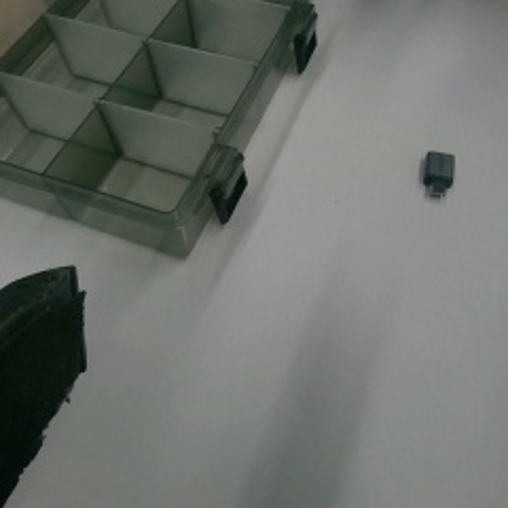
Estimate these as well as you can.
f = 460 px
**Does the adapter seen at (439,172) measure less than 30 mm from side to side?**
yes

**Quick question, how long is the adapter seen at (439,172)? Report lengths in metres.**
0.025 m

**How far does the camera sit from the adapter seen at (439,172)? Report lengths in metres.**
0.238 m

